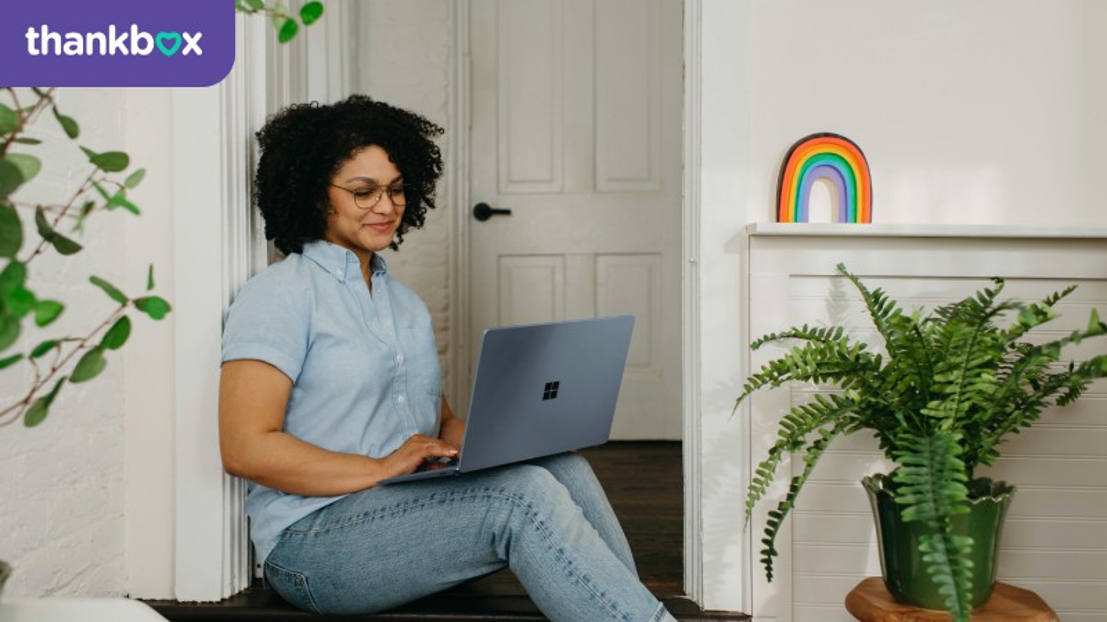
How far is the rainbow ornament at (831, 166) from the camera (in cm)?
173.6
